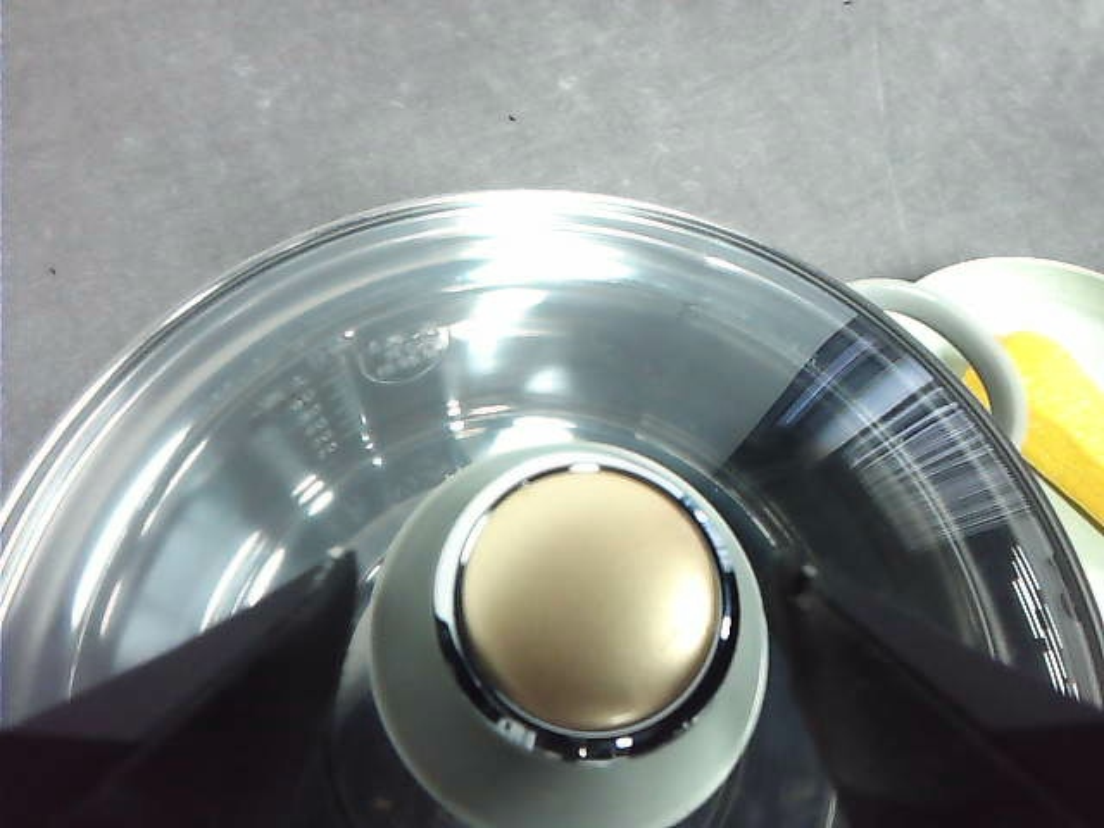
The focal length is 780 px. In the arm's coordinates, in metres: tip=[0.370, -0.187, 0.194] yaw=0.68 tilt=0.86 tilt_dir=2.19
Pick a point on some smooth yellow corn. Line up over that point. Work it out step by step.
Smooth yellow corn: pixel (1063, 447)
Where the gripper would land: (564, 573)
Offset right in the picture: about 0.215 m
Offset up in the picture: about 0.103 m
Picture right, in the arm's axes = (cos(yaw), sin(yaw)) = (cos(0.68), sin(0.68)) = (0.778, 0.629)
Picture up, in the arm's axes = (-sin(yaw), cos(yaw)) = (-0.629, 0.778)
Move = offset right * picture right + offset up * picture up = 0.215 * (0.778, 0.629) + 0.103 * (-0.629, 0.778) = (0.102, 0.215) m
Goal = tip + move = (0.370, -0.187) + (0.102, 0.215) = (0.472, 0.028) m
Distance to move = sqrt(0.102^2 + 0.215^2) = 0.238 m
Already lined up (within 0.02 m)? 0.238 >= 0.02, so no
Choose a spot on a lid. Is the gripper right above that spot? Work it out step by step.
Lid: pixel (420, 340)
Where the gripper would land: (564, 573)
Offset right in the picture: about -0.036 m
Offset up in the picture: about 0.084 m
Picture right, in the arm's axes = (cos(yaw), sin(yaw)) = (cos(0.68), sin(0.68)) = (0.778, 0.629)
Picture up, in the arm's axes = (-sin(yaw), cos(yaw)) = (-0.629, 0.778)
Move = offset right * picture right + offset up * picture up = -0.036 * (0.778, 0.629) + 0.084 * (-0.629, 0.778) = (-0.081, 0.043) m
Goal = tip + move = (0.370, -0.187) + (-0.081, 0.043) = (0.289, -0.144) m
Distance to move = sqrt((-0.081)^2 + 0.043^2) = 0.092 m
Lined up (within 0.02 m)? 0.092 >= 0.02, so no
